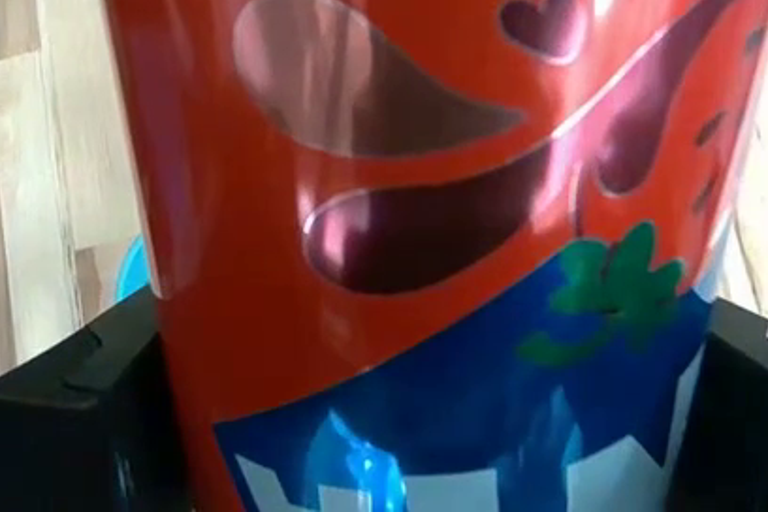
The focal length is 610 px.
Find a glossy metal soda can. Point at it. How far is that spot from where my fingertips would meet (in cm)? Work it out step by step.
Where the fingertips would meet: at (424, 277), depth ≈ 10.9 cm
Glossy metal soda can: at (448, 134), depth ≈ 5.3 cm
Forward = object depth - fingertip depth = 5.3 - 10.9 = -5.6 cm
Right of the fingertips ≈ -0.3 cm
Down from the fingertips ≈ -2.2 cm
Straight-line distance = sqrt(forward^2 + right^2 + down^2) = sqrt((-5.6)^2 + (-0.3)^2 + (-2.2)^2) = 6.0 cm
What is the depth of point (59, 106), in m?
0.367
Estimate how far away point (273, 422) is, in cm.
6.3
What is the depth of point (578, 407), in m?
0.061
